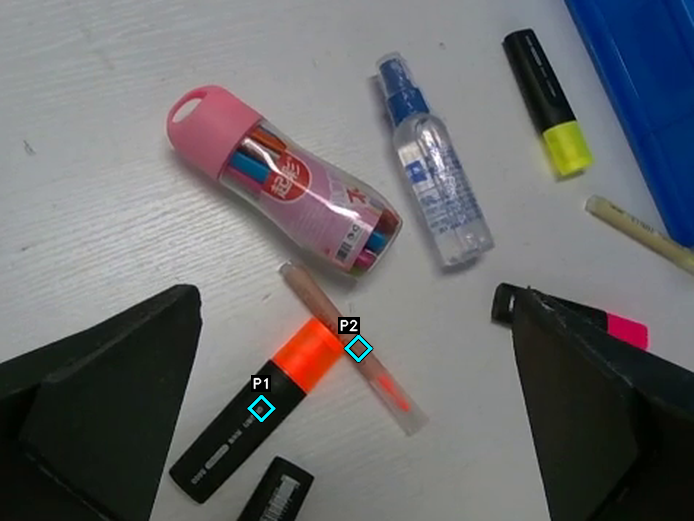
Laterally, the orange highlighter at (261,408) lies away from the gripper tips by 2.0 in to the left.
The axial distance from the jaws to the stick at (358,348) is 2.8 in.
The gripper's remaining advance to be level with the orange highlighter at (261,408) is 1.3 in.
